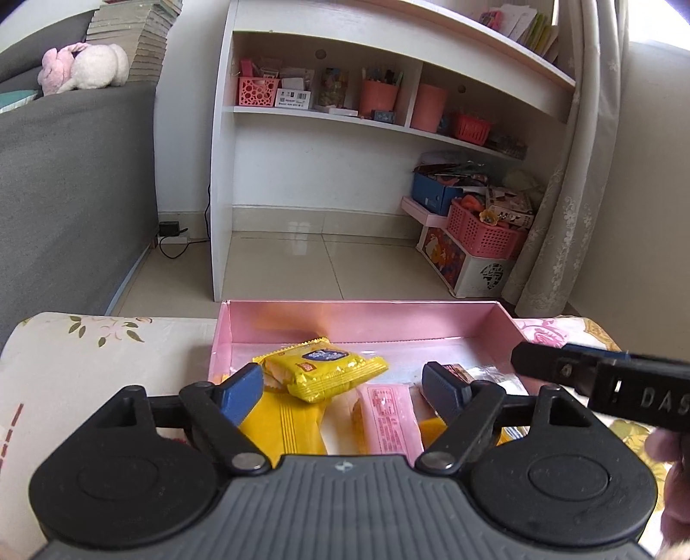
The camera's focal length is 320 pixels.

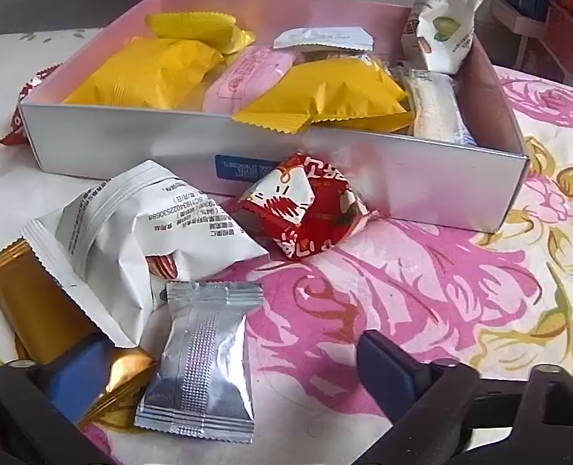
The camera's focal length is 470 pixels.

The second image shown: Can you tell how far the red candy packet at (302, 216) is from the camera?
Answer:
178 millimetres
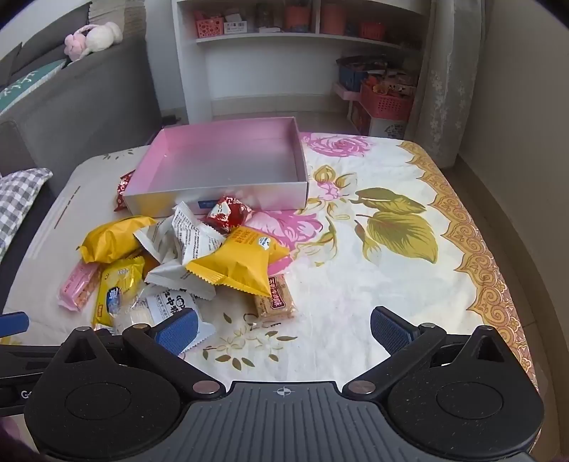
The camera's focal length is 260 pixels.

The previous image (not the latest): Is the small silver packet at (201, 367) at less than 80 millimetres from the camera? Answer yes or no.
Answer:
No
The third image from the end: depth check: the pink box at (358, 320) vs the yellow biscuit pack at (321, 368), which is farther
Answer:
The pink box
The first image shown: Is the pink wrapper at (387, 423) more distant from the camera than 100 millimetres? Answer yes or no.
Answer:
Yes
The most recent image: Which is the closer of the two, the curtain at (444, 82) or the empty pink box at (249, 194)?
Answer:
The empty pink box
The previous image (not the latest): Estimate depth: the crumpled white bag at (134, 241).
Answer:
149 millimetres
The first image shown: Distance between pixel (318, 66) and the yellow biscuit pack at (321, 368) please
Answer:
933 millimetres
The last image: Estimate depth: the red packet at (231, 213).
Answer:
310 millimetres
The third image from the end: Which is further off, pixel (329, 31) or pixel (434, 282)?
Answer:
Pixel (434, 282)
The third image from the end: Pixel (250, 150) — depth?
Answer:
930 millimetres
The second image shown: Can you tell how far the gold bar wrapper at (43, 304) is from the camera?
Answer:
168 millimetres
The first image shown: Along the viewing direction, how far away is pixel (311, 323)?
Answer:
258 millimetres
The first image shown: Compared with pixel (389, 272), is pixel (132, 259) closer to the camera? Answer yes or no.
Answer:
Yes
